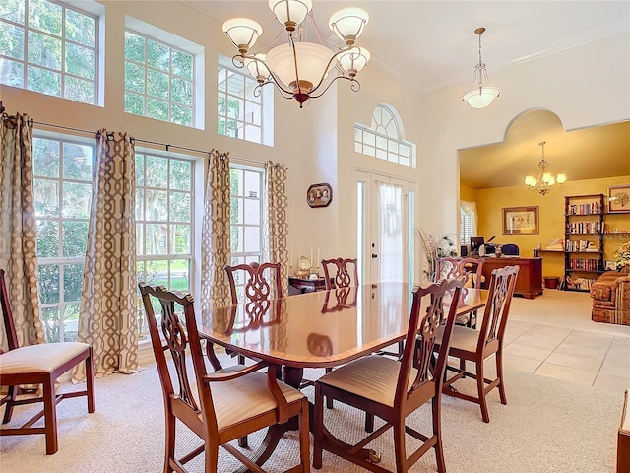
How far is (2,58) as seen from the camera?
277 cm

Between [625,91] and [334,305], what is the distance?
4.53 metres

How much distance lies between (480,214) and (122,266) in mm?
9246

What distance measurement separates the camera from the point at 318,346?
155cm

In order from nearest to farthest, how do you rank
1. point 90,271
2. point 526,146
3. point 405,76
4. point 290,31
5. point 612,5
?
point 290,31 → point 90,271 → point 612,5 → point 405,76 → point 526,146

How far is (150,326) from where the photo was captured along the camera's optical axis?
5.14 ft

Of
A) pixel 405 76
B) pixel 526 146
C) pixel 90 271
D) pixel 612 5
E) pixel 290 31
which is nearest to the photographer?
pixel 290 31

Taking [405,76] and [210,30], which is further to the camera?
[405,76]

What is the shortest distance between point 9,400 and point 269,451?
1.80 m

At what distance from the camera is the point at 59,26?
3053 mm

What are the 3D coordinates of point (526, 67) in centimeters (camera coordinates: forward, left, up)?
(491, -294, 235)

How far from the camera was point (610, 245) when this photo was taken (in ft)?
25.8

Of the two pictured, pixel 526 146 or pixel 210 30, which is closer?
pixel 210 30

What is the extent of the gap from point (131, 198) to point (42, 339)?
1.27 meters

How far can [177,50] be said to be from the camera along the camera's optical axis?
3779mm

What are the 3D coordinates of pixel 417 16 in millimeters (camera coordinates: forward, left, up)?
(3963, -1155, 2470)

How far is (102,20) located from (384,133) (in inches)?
148

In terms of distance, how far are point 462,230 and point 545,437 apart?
24.9 ft

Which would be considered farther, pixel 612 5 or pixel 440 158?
pixel 440 158

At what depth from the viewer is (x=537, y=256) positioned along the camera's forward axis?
28.6 feet

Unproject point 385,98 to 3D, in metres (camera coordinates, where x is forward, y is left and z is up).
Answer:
(5.29, -1.05, 2.07)

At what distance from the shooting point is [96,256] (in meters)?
2.94

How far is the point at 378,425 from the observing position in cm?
227
